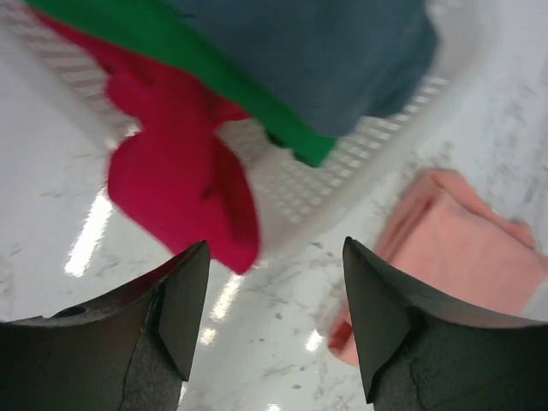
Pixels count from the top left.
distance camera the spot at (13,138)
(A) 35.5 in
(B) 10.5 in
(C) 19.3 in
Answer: B
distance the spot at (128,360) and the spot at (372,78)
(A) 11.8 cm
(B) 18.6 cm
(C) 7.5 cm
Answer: B
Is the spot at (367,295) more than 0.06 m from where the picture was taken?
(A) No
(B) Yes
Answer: B
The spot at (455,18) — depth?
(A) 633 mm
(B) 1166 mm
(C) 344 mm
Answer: C
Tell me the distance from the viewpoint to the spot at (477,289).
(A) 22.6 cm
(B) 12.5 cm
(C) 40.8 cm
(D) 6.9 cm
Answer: C
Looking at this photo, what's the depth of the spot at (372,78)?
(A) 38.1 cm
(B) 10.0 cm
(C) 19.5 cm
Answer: C
